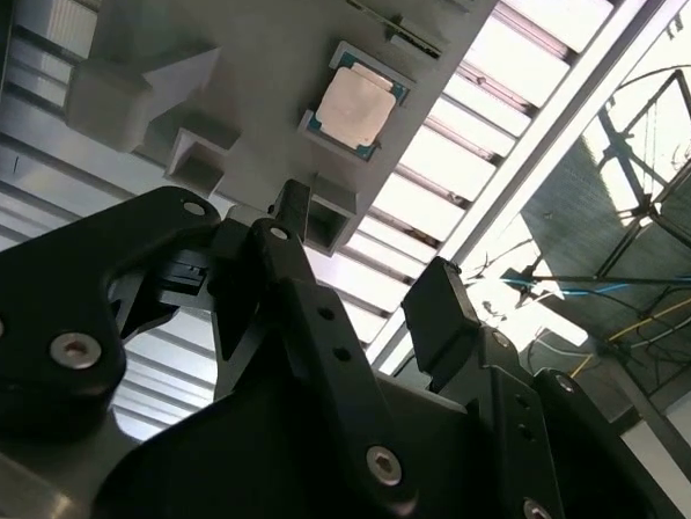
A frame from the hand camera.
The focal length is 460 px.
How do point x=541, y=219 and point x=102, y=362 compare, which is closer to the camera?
point x=102, y=362
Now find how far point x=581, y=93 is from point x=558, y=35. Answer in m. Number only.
0.043
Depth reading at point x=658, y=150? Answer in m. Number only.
1.172
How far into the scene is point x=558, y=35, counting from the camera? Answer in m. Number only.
0.299
